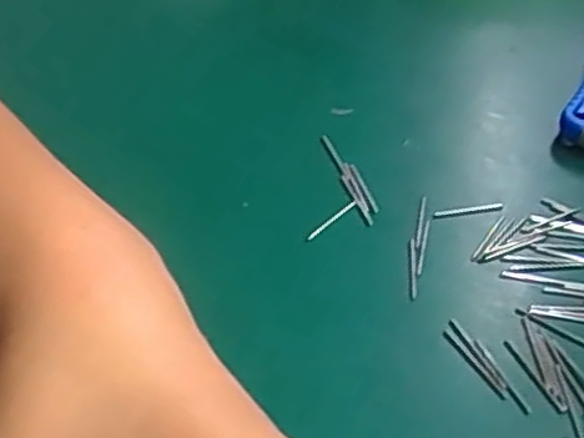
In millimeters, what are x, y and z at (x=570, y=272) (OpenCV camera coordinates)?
(84, 16, 254)

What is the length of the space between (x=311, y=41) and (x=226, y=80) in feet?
0.338

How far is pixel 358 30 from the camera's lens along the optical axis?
1.559 ft

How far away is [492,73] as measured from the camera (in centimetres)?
36.3

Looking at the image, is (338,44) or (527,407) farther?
(338,44)

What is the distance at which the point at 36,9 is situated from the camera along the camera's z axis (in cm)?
64.6

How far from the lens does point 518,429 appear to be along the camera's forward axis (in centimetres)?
21.6

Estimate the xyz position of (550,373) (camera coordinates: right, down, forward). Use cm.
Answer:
(6.8, 4.1, 22.4)

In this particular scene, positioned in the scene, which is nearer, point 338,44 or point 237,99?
point 338,44

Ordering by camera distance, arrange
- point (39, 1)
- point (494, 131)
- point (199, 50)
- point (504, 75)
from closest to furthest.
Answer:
point (494, 131), point (504, 75), point (199, 50), point (39, 1)

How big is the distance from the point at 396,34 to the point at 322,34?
0.051 meters

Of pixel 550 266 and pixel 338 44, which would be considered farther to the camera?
pixel 338 44

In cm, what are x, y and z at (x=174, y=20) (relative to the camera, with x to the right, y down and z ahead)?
(-8.2, -13.9, 55.9)

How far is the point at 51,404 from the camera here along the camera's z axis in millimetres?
134

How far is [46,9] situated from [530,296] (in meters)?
0.513

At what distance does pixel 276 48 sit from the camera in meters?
0.526

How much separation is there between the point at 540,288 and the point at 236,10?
1.069ft

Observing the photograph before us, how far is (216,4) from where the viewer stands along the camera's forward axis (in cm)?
52.1

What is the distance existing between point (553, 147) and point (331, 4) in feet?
0.634

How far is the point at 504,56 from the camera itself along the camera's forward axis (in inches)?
14.35

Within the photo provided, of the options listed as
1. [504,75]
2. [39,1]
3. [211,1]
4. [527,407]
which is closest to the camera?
[527,407]

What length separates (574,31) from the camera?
1.205ft

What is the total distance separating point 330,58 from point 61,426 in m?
0.407
